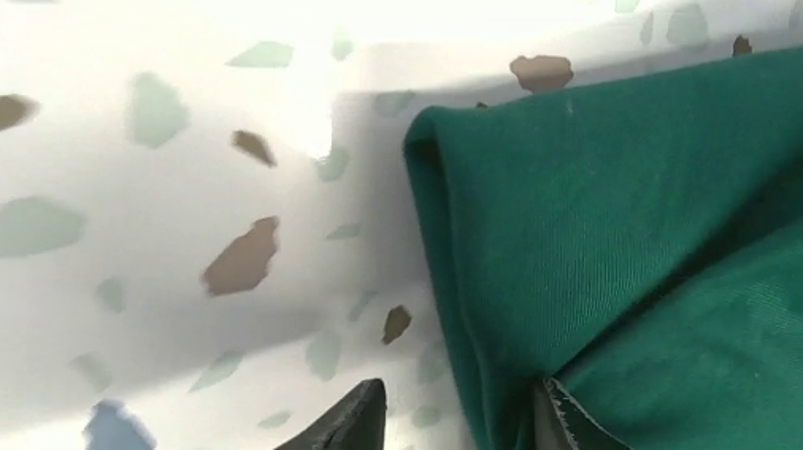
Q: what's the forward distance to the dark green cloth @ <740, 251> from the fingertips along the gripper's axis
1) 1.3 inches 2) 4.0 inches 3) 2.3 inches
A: 1) 1.3 inches
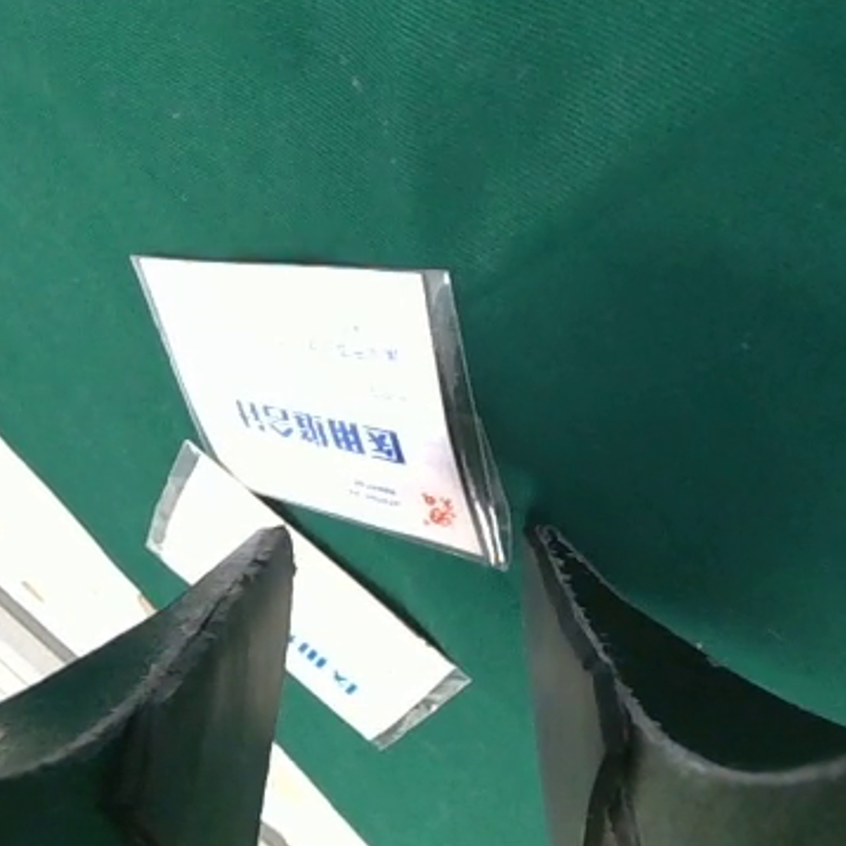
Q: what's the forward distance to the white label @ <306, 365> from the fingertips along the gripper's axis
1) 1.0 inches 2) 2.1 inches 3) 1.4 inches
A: 1) 1.0 inches
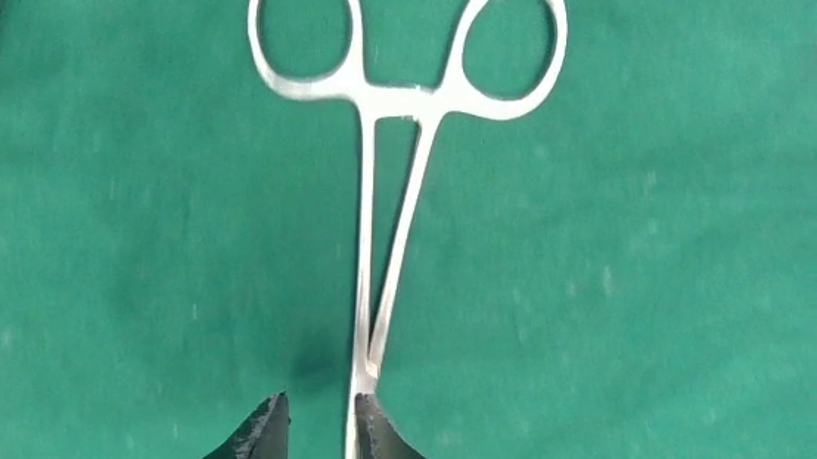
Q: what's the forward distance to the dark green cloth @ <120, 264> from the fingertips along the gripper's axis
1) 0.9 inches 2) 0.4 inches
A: 1) 0.9 inches
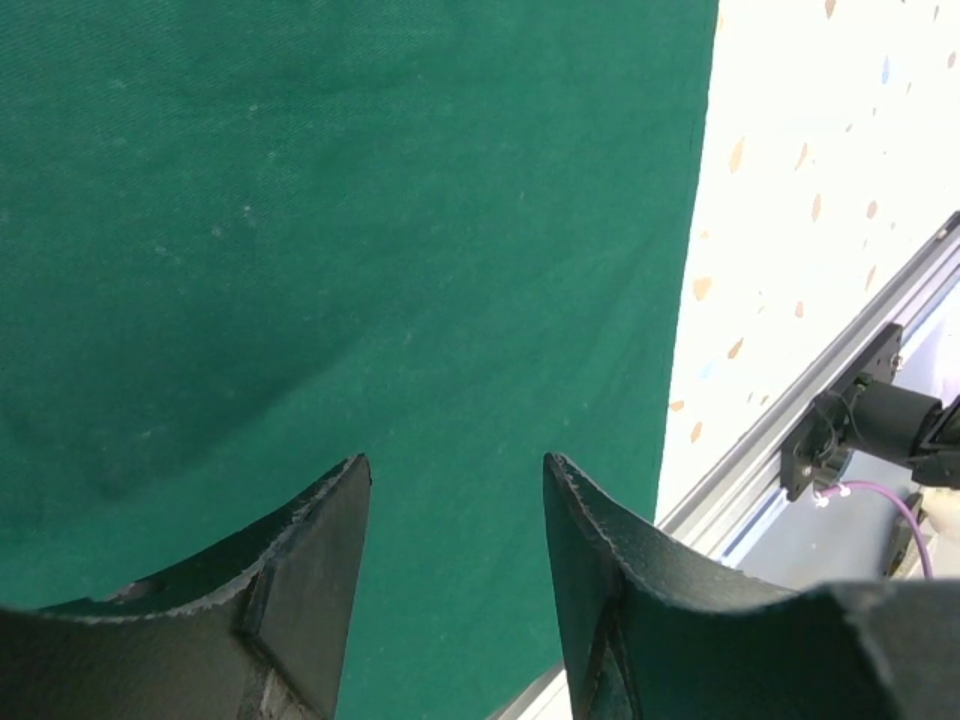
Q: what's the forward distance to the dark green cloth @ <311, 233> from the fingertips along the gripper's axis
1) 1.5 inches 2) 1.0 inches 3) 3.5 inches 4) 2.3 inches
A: 4) 2.3 inches
